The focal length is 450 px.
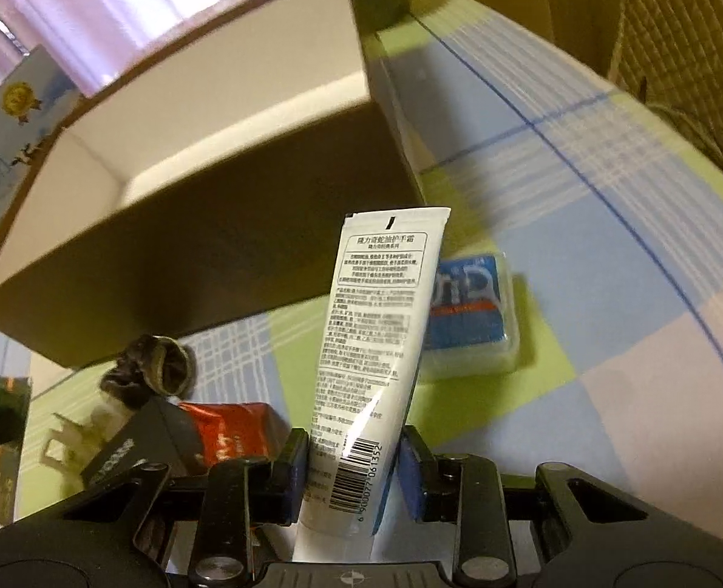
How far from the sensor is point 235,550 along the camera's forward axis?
0.195ft

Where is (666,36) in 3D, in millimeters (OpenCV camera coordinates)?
(510, -446, 542)

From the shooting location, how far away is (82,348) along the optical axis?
1.038 ft

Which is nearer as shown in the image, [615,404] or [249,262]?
[615,404]

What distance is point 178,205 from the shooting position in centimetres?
20.4

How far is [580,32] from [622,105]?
0.639 m

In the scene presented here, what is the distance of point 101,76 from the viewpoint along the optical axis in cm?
117.9

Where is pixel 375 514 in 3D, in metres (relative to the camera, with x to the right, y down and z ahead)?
(0.004, 0.065, 0.123)

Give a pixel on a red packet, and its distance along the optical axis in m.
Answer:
[232, 440], 0.207 m

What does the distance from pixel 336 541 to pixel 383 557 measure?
3.23 inches

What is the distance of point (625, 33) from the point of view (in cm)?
63.3

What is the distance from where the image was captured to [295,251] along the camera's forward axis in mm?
243

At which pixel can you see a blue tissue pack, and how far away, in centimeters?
(468, 313), 20.6 centimeters

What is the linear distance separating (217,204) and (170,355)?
131 mm

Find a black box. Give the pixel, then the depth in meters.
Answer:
(141,446), 0.216 meters

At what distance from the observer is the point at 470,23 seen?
15.52 inches

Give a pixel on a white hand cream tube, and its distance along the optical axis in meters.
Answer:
(374, 346), 0.136 meters

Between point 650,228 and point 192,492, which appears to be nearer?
point 192,492

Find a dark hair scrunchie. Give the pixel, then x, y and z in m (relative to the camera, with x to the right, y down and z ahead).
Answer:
(150, 373), at (-0.136, 0.050, 0.267)

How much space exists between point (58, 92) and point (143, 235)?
44.6 centimetres

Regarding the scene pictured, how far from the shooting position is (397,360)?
0.429 ft

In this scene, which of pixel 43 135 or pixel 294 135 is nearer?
pixel 294 135
